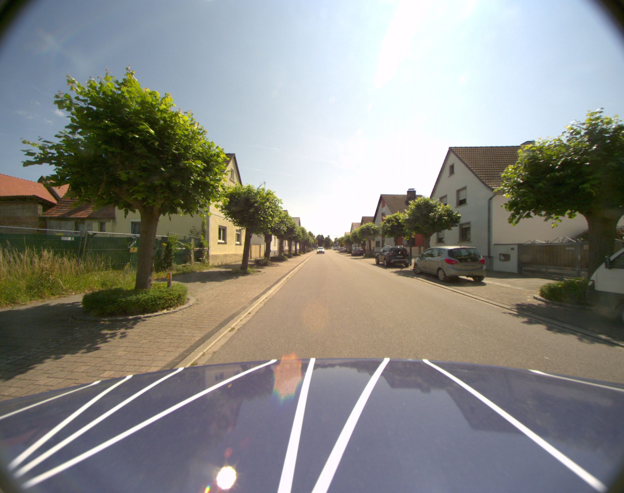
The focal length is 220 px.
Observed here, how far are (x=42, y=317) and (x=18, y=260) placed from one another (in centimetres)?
222

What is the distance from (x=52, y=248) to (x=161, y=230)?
27.5ft

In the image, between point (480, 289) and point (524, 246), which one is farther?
point (524, 246)

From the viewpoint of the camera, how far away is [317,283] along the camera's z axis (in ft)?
33.1

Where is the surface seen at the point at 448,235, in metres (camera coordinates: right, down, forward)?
(11.24, -1.13, 18.26)

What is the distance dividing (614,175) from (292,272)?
1303cm

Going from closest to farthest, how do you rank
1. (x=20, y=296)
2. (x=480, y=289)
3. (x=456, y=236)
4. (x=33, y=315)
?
(x=33, y=315) < (x=20, y=296) < (x=480, y=289) < (x=456, y=236)

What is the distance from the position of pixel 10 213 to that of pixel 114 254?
15041 mm

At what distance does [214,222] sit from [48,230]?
1161 cm

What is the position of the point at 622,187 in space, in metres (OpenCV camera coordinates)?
(7.37, -1.47, 5.23)

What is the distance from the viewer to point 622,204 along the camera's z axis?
525 centimetres

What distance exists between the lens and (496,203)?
13303 mm

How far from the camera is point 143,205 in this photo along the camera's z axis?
4.35 metres

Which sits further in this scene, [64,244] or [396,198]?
[396,198]

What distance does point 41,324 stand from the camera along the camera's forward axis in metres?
4.55

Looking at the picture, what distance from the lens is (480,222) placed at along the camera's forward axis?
14.4m

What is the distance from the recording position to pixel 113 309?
4.50 meters

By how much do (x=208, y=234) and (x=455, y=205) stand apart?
18601mm

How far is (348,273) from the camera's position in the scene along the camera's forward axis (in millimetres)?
13626

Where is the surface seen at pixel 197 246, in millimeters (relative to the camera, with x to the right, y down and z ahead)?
(-7218, -158, 13699)

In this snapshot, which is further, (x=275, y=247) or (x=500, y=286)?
(x=275, y=247)

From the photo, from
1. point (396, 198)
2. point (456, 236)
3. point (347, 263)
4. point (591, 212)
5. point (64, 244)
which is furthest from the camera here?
point (396, 198)

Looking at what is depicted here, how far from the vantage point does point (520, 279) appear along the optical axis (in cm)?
1059
